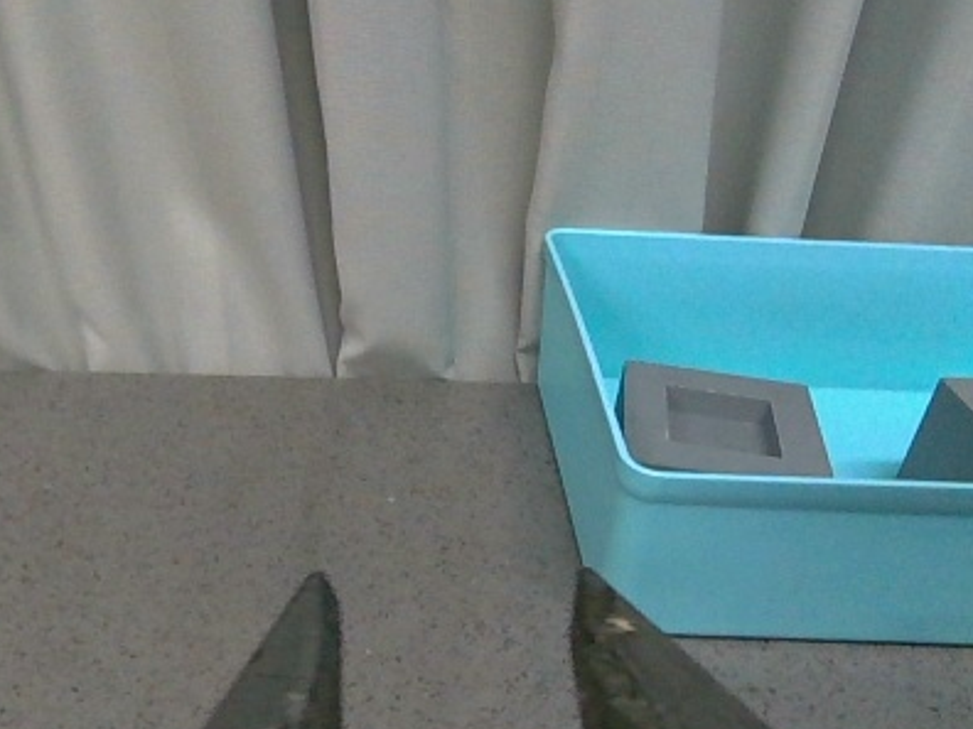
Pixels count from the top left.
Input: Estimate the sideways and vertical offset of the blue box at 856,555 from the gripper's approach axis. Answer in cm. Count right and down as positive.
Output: 21.0, 19.2
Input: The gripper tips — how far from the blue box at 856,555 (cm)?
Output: 38.2
